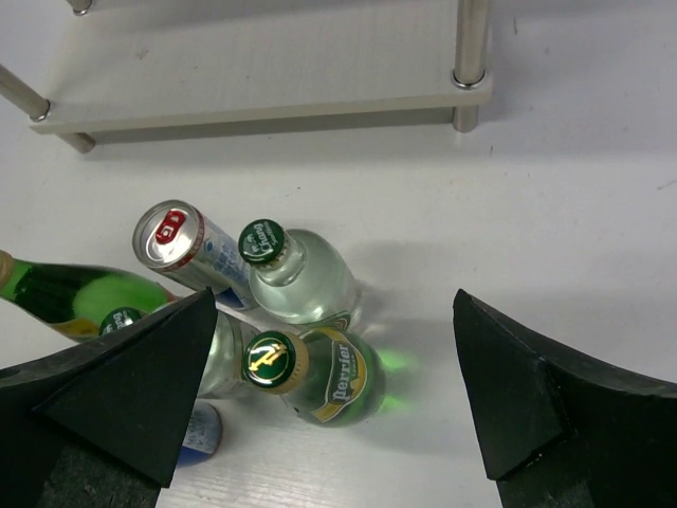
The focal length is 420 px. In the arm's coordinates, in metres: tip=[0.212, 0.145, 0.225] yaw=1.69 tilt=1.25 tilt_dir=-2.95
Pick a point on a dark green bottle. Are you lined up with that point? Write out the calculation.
Dark green bottle: at (328, 375)
Spot straight below the gripper: (402, 364)
Offset right in the picture ≈ -0.024 m
Offset up in the picture ≈ -0.019 m
Picture right, in the arm's axes = (cos(yaw), sin(yaw)) = (cos(1.69), sin(1.69)) = (-0.119, 0.993)
Picture up, in the arm's axes = (-sin(yaw), cos(yaw)) = (-0.993, -0.119)
Move = offset right × picture right + offset up × picture up = -0.024 × (-0.119, 0.993) + (-0.019) × (-0.993, -0.119) = (0.022, -0.022) m
Goal = tip + move = (0.212, 0.145) + (0.022, -0.022) = (0.234, 0.123) m
Distance to move = √(0.022² + (-0.022)²) = 0.031 m
Lined up (within 0.02 m)? 0.031 ≥ 0.02, so no
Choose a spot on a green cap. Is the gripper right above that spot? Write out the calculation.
Green cap: at (261, 238)
Spot straight below the gripper: (402, 364)
Offset right in the picture ≈ -0.055 m
Offset up in the picture ≈ 0.051 m
Picture right, in the arm's axes = (cos(yaw), sin(yaw)) = (cos(1.69), sin(1.69)) = (-0.119, 0.993)
Picture up, in the arm's axes = (-sin(yaw), cos(yaw)) = (-0.993, -0.119)
Move = offset right × picture right + offset up × picture up = -0.055 × (-0.119, 0.993) + 0.051 × (-0.993, -0.119) = (-0.044, -0.061) m
Goal = tip + move = (0.212, 0.145) + (-0.044, -0.061) = (0.168, 0.084) m
Distance to move = √((-0.044)² + (-0.061)²) = 0.075 m
Lined up (within 0.02 m)? 0.075 ≥ 0.02, so no
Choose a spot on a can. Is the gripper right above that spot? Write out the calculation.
Can: at (177, 242)
Spot straight below the gripper: (402, 364)
Offset right in the picture ≈ -0.135 m
Offset up in the picture ≈ 0.070 m
Picture right, in the arm's axes = (cos(yaw), sin(yaw)) = (cos(1.69), sin(1.69)) = (-0.119, 0.993)
Picture up, in the arm's axes = (-sin(yaw), cos(yaw)) = (-0.993, -0.119)
Move = offset right × picture right + offset up × picture up = -0.135 × (-0.119, 0.993) + 0.070 × (-0.993, -0.119) = (-0.053, -0.142) m
Goal = tip + move = (0.212, 0.145) + (-0.053, -0.142) = (0.159, 0.003) m
Distance to move = √((-0.053)² + (-0.142)²) = 0.152 m
Lined up (within 0.02 m)? 0.152 ≥ 0.02, so no
